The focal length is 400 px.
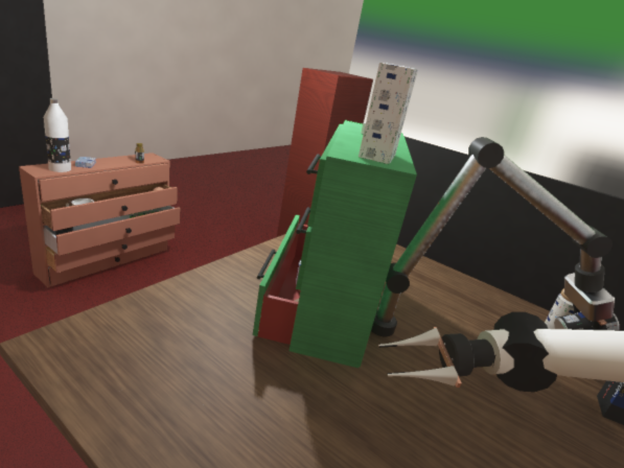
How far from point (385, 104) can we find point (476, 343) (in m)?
0.46

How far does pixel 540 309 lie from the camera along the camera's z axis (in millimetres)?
1268

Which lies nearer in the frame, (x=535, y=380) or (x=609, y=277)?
(x=535, y=380)

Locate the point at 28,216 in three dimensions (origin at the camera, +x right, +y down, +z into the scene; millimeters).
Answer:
(-1312, -80, 1862)

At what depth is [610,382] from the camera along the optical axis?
902 mm

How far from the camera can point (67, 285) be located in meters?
1.98

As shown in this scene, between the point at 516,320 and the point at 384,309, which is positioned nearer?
the point at 516,320

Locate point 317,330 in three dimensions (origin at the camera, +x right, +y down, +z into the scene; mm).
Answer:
(11, 207, 865)

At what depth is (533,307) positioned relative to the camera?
1.27 metres

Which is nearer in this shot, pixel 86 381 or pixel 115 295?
pixel 86 381

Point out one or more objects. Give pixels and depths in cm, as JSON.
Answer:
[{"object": "box", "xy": [387, 112], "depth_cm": 70.7}]

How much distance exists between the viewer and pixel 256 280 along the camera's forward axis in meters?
1.13

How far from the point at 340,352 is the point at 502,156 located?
1.726 ft

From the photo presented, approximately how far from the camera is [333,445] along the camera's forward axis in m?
0.70

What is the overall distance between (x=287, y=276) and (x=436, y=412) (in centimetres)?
52.8

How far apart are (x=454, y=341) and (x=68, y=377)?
701 mm

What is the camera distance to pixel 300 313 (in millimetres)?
854

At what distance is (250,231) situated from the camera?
2.88 meters
